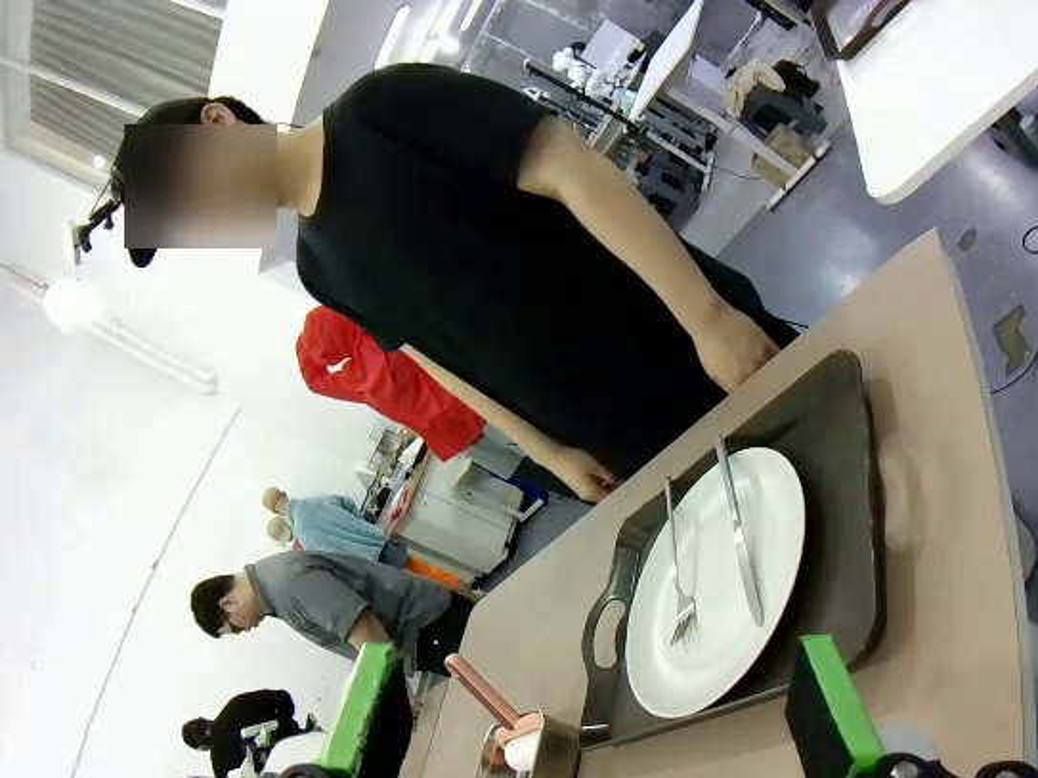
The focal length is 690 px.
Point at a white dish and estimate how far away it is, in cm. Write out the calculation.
Position in the image: (677, 679)
Edge pixels: (656, 713), (777, 451)
Span in the image = √((777 - 656)² + (713 - 451)²) = 289 px
Physical span ≈ 25.3 cm
Depth = focal length × physical span / span in the image = 690 × 25.3 / 289 = 60.4 cm
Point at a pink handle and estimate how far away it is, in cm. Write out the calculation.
Position in the image: (455, 664)
Edge pixels: (447, 657), (515, 724)
Span in the image = √((515 - 447)² + (724 - 657)²) = 95 px
Physical span ≈ 10.9 cm
Depth = focal length × physical span / span in the image = 690 × 10.9 / 95 = 79.2 cm
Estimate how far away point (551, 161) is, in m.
0.709
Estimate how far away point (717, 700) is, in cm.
52.7
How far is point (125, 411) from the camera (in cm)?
425.1
